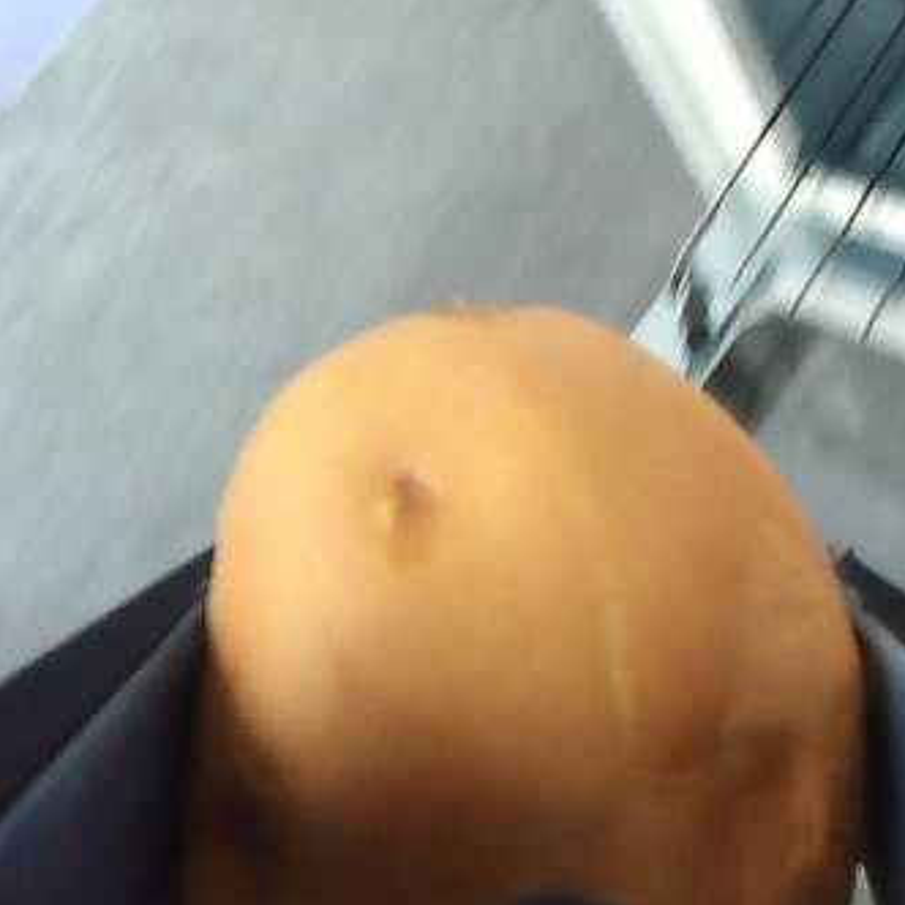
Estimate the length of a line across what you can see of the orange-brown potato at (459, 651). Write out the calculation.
Physical size ≈ 5.4 cm
Opposite edges: (211, 651), (857, 651)
Size in pixels = 857 - 211 = 646 px
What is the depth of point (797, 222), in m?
0.42
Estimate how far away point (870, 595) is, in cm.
11.9
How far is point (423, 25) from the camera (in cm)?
64.0
